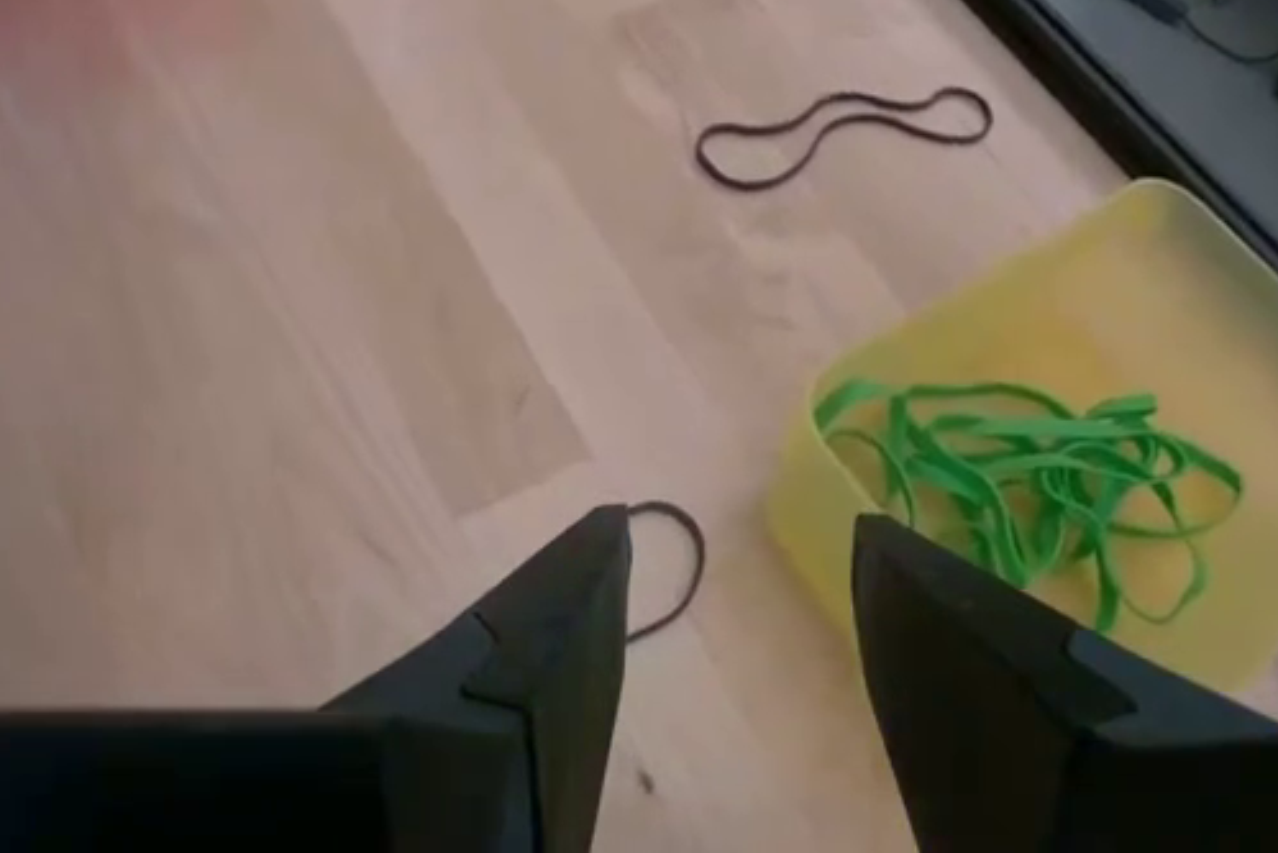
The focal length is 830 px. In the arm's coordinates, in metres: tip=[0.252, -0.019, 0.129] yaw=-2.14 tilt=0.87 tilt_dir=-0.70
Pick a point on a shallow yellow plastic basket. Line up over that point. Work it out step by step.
Shallow yellow plastic basket: at (1140, 306)
Where the gripper would land: (635, 707)
Error right in the image: about 0.194 m
Error up in the image: about 0.151 m
Image right, in the arm's axes = (cos(yaw), sin(yaw)) = (cos(-2.14), sin(-2.14)) = (-0.539, -0.842)
Image up, in the arm's axes = (-sin(yaw), cos(yaw)) = (0.842, -0.539)
Move = error right * image right + error up * image up = 0.194 * (-0.539, -0.842) + 0.151 * (0.842, -0.539) = (0.023, -0.245) m
Goal = tip + move = (0.252, -0.019) + (0.023, -0.245) = (0.275, -0.264) m
Distance to move = sqrt(0.023^2 + (-0.245)^2) = 0.246 m
Lined up to begin with (within 0.02 m)? 0.246 >= 0.02, so no
